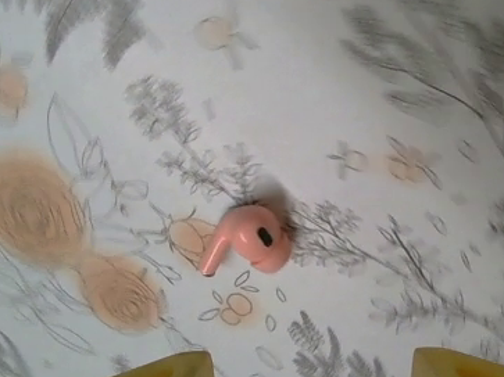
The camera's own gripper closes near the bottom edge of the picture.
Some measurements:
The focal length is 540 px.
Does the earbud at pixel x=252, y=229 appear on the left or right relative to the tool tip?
left

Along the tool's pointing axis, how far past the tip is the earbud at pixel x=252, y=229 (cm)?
6.1

